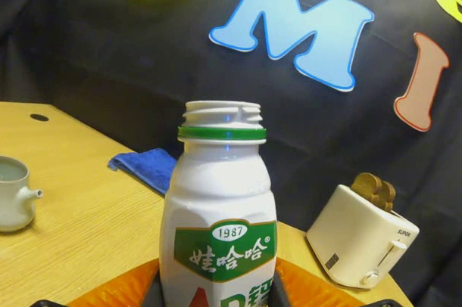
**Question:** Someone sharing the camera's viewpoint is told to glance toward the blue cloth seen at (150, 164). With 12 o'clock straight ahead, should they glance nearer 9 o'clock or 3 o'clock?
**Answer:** 9 o'clock

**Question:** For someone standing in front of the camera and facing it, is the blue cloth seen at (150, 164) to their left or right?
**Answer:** right

